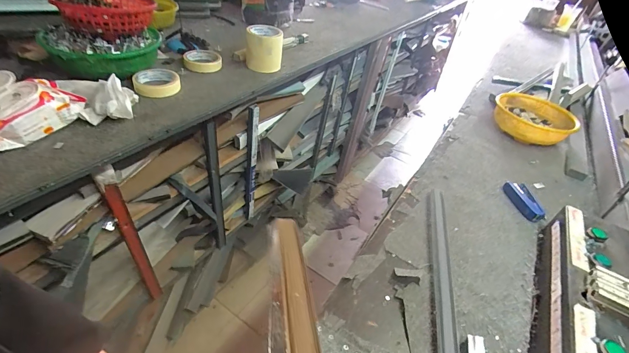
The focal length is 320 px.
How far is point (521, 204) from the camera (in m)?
0.709
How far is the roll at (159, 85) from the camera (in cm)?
68.6
